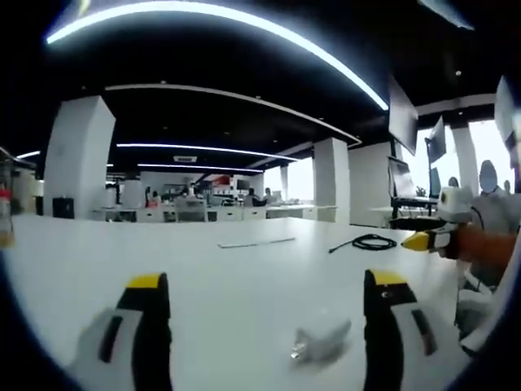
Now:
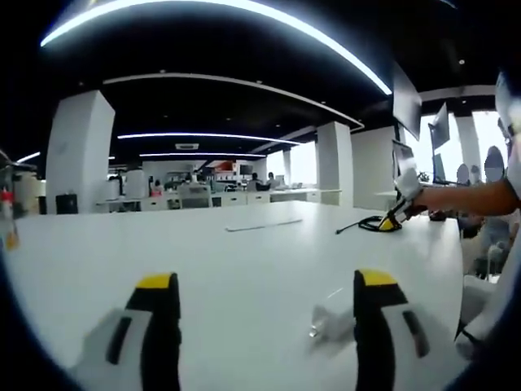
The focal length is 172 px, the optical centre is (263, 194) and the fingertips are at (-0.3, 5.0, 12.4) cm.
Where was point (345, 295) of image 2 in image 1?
[330, 317]
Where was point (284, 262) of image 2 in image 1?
[274, 281]
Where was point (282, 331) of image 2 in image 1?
[266, 349]
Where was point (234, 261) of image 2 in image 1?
[224, 278]
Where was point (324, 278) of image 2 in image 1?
[313, 298]
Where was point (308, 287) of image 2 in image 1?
[296, 307]
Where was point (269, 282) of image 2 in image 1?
[258, 300]
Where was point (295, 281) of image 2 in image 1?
[283, 300]
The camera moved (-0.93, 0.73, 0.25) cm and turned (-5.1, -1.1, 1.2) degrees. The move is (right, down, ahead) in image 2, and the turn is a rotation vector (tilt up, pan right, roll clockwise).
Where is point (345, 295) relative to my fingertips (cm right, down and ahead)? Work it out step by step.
Same point in image 1: (330, 317)
Lens distortion: too large to triangulate
Depth by eye ≈ 13.4 cm
Right of the camera ≈ 8.1 cm
Down from the camera ≈ 9.9 cm
Offset = (right, down, depth) − fingertips = (8.1, 9.9, 13.4) − (-0.3, 5.0, 12.4) = (8.4, 4.9, 1.0) cm
Between the fingers? no
